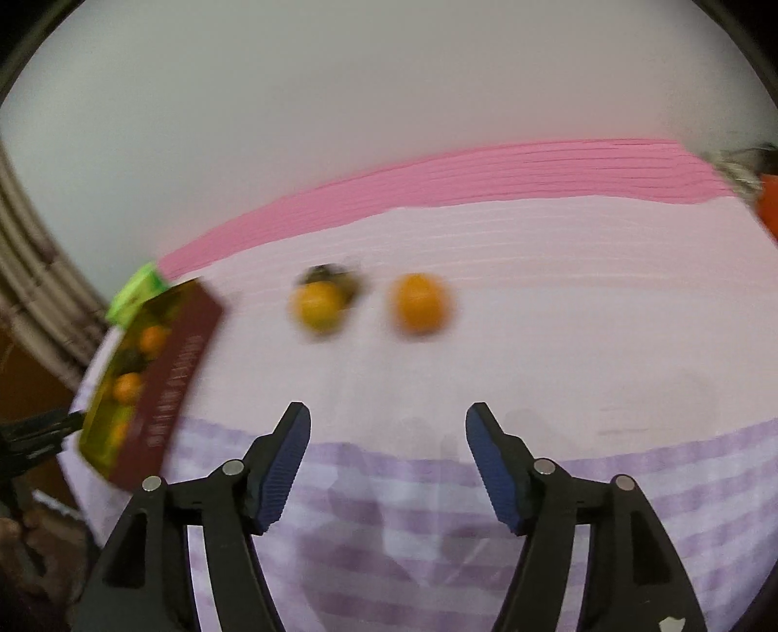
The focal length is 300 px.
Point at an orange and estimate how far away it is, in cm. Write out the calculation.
Location: (419, 297)
Edges: (421, 273), (421, 333)
Size in pixels = 333 − 273 = 60 px
Physical size ≈ 3.9 cm
Distance from the camera = focal length × physical size / size in pixels = 300 × 3.9 / 60 = 19.5 cm
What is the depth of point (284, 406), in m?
0.20
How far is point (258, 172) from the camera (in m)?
0.44
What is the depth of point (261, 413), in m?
0.20
